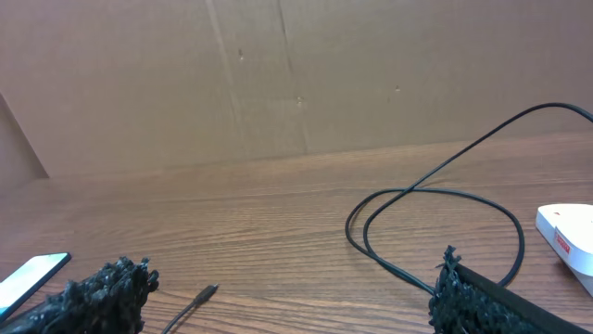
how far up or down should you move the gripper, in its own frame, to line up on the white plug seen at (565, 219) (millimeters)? Shift 105 millimeters down.
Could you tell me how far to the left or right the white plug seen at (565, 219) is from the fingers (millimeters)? That's 276 millimeters to the right.
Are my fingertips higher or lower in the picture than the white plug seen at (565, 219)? The fingertips are lower in the picture.
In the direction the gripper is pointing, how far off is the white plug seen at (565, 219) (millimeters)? 184 millimeters ahead.
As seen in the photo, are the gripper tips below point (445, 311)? No.
